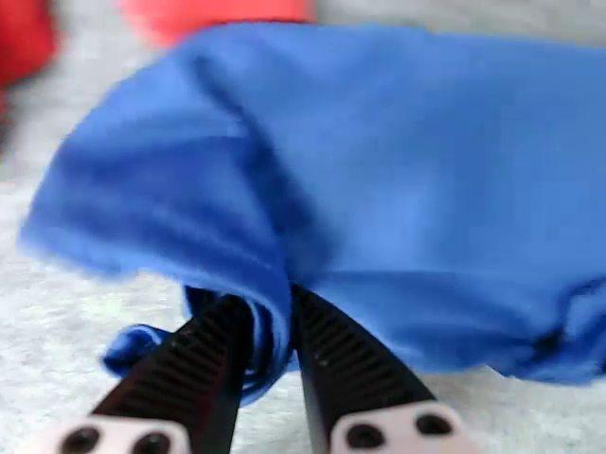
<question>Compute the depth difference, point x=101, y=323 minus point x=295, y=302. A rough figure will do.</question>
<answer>Depth difference is 92 millimeters.</answer>
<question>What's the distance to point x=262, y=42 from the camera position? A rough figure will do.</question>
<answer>It's about 136 millimeters away.</answer>
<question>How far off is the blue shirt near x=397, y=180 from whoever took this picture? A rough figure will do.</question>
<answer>Looks like 160 millimeters.</answer>
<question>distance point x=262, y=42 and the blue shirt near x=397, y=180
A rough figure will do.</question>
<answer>About 68 millimeters, straight-line.</answer>
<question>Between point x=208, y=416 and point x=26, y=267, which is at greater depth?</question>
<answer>Point x=26, y=267 is further away.</answer>
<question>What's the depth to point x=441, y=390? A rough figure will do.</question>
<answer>About 235 millimeters.</answer>
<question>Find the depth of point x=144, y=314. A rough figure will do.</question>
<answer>207 millimeters from the camera.</answer>
